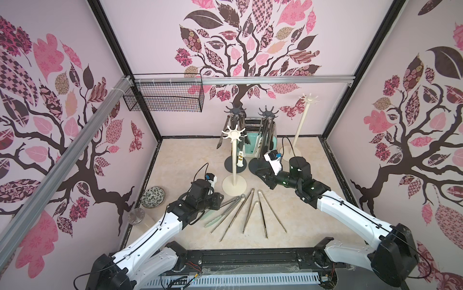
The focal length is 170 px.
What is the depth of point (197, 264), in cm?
74.5
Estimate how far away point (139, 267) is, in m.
0.444
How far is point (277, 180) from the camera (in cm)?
68.3
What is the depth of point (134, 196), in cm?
99.0
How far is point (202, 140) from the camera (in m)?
1.220
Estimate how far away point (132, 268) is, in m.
0.414
